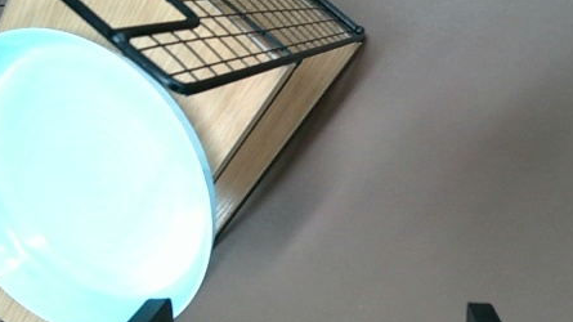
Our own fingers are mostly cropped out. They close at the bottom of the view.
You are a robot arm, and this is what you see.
The straight-line distance between the gripper tips and the pale blue plate seen at (x=72, y=183) is 21.3 cm.
